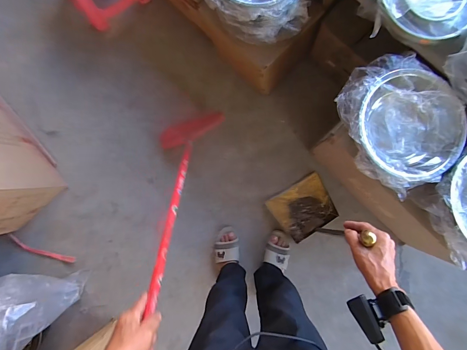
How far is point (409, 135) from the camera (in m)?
0.75
